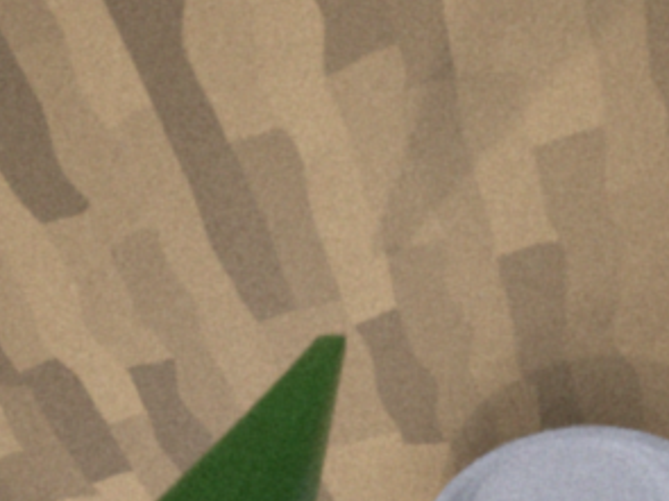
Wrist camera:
Prompt: Give me the depth of the point at (30, 14). A rough figure will do.
Response: ~110 millimeters.

Prompt: From this vantage point, how far off is the point at (429, 440)? A rough figure will do.
Response: ~130 millimeters.

Prompt: Which object has the greater depth, the point at (350, 495) or the point at (218, 71)?
Response: The point at (350, 495).

Prompt: Report the depth value at the point at (257, 171). A rough figure will do.
Response: ~113 millimeters.

